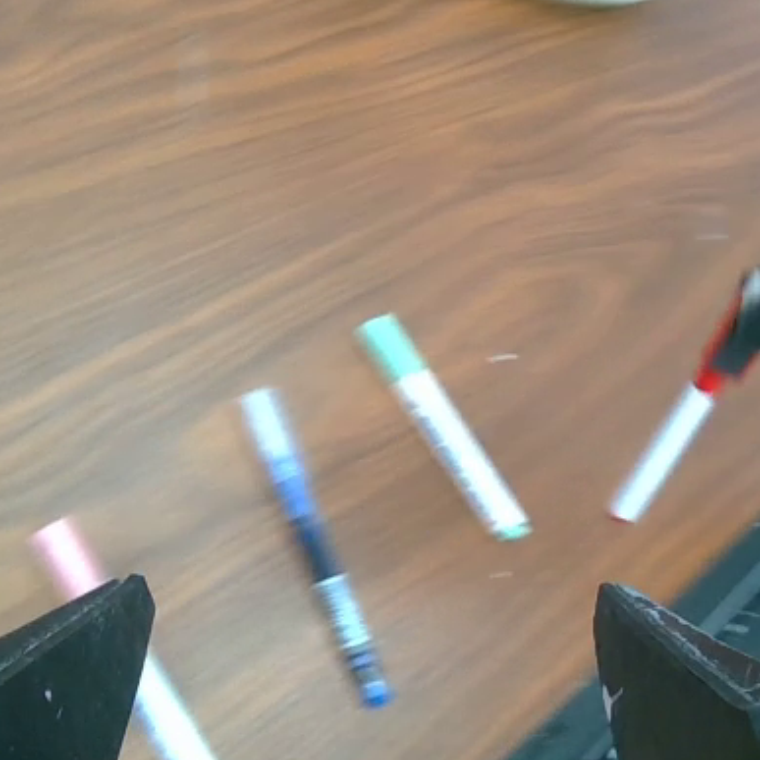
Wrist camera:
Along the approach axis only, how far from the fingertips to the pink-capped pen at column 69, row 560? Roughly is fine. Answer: 8 cm
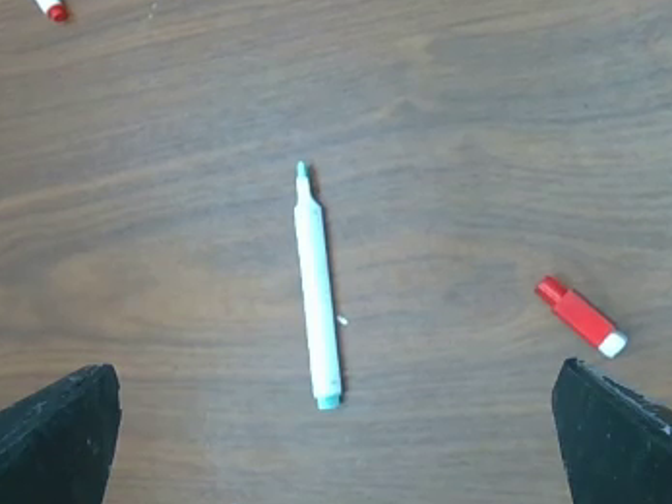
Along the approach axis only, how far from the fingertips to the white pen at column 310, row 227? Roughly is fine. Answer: 16 cm
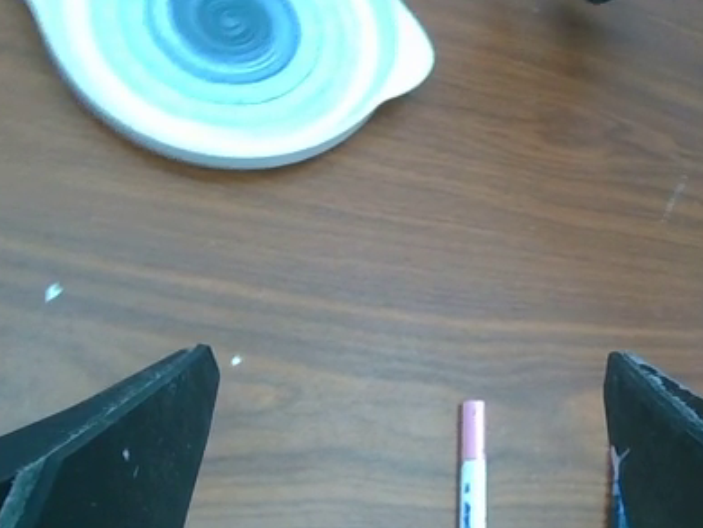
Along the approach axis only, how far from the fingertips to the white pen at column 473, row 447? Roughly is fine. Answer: 8 cm
